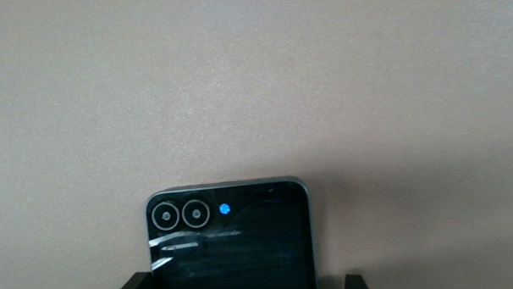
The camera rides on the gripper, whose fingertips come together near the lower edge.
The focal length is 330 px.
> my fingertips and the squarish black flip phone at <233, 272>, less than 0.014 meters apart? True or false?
false
